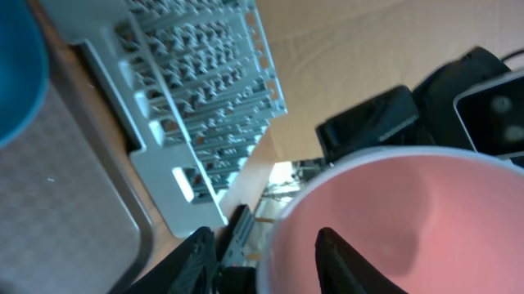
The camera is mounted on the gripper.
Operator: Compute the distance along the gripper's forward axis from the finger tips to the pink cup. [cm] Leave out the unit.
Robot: 2.5
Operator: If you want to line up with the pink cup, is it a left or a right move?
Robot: right
